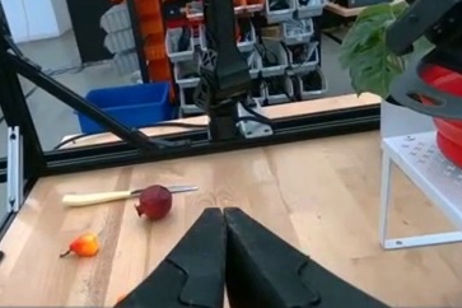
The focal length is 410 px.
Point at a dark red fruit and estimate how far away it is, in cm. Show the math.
Position in the image: (154, 206)
Edges: (153, 186), (153, 219)
Size in pixels = 219 - 186 = 33 px
Physical size ≈ 4.6 cm
Depth = focal length * physical size / size in pixels = 410 * 4.6 / 33 = 57.2 cm
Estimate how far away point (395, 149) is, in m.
0.398
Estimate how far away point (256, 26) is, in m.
2.290
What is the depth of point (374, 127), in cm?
72.7
